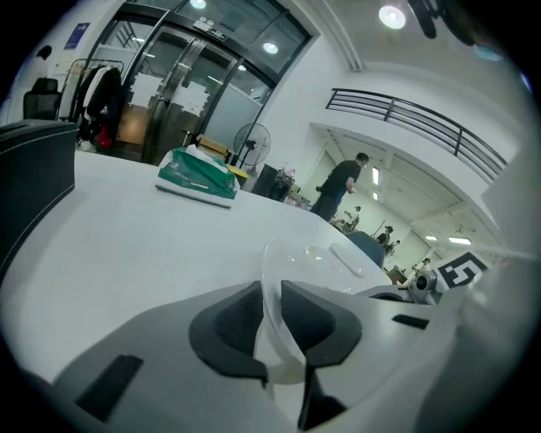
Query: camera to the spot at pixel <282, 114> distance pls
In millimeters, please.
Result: 2270 mm
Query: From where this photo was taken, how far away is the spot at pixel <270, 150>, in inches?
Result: 105.3 in
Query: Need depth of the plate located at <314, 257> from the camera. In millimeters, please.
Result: 277 mm
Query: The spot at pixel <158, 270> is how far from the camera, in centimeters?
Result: 9.5 cm
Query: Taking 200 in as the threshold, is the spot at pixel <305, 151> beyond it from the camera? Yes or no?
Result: no
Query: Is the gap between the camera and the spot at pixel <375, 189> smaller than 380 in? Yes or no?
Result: yes
